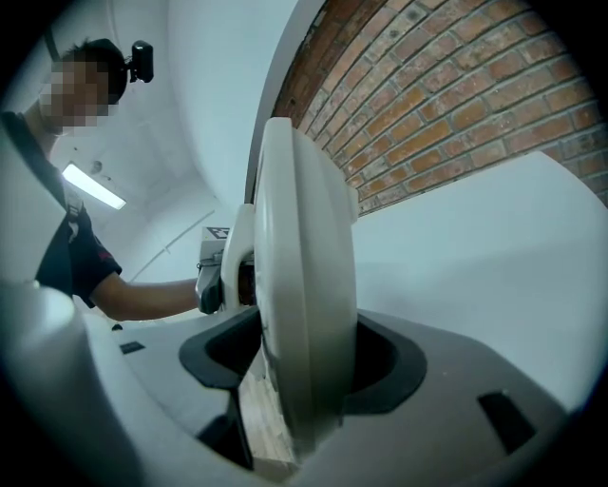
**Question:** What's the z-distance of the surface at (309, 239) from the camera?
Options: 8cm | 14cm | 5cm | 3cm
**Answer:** 8cm

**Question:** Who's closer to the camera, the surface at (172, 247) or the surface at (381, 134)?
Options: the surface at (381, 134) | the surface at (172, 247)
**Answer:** the surface at (381, 134)

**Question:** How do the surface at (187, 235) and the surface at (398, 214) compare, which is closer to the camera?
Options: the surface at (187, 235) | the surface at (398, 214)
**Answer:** the surface at (398, 214)

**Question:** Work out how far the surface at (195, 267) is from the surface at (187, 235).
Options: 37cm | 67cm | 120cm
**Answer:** 67cm

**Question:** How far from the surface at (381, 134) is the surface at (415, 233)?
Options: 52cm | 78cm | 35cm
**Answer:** 35cm

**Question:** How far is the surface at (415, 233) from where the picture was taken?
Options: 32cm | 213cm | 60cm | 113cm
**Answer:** 32cm

